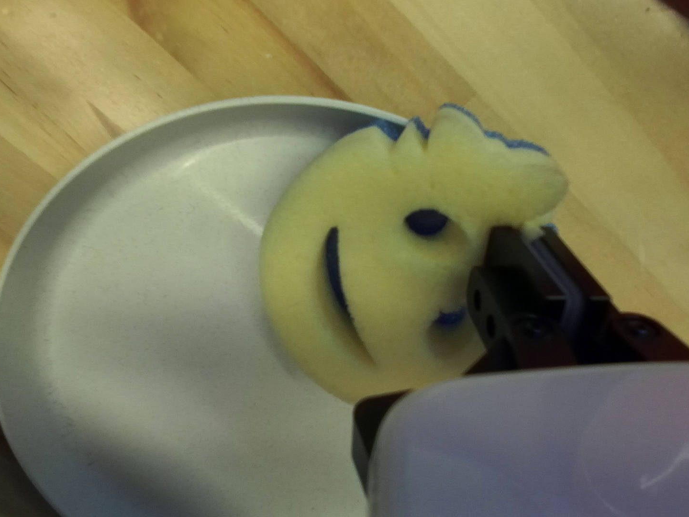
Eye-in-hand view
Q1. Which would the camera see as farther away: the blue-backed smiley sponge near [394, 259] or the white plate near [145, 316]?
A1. white plate

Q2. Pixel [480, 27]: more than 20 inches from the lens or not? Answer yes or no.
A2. No.

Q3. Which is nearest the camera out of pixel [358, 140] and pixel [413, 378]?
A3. pixel [358, 140]

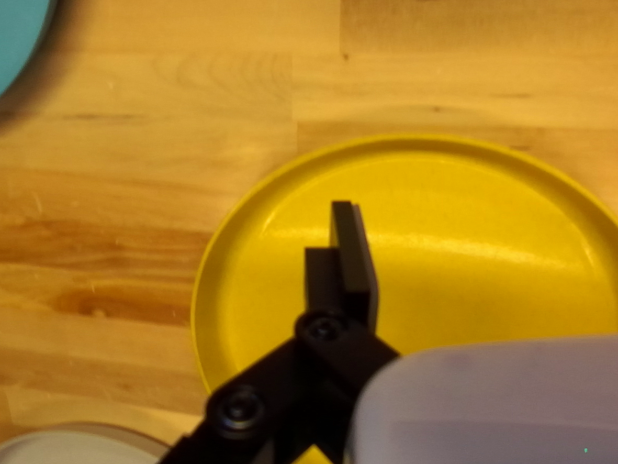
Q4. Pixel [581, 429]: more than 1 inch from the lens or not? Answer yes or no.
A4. Yes.

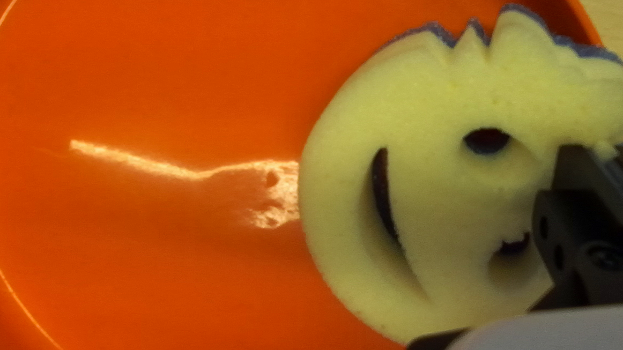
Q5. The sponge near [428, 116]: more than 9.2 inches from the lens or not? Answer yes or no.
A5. No.

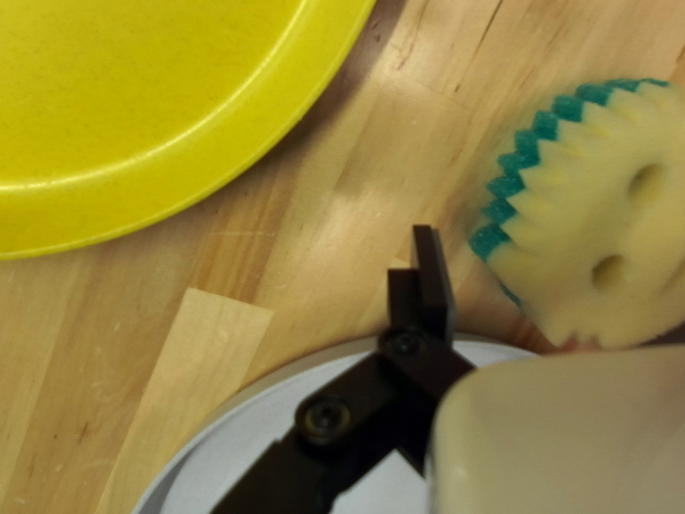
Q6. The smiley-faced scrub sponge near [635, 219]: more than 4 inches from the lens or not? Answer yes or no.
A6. Yes.

